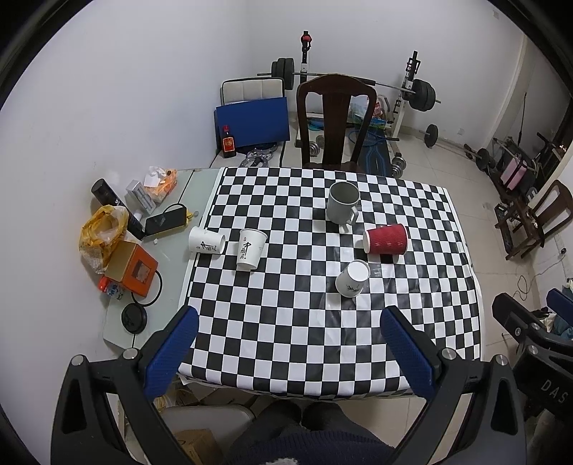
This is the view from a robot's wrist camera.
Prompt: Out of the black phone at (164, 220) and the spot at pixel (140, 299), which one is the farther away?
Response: the black phone at (164, 220)

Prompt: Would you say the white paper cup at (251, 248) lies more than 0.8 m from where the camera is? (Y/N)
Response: N

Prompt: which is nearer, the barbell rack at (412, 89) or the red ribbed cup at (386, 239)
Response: the red ribbed cup

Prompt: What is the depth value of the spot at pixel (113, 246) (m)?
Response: 0.456 m

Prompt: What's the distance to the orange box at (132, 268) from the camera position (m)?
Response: 0.460 m

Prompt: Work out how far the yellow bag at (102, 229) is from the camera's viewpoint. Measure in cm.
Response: 42.2 cm

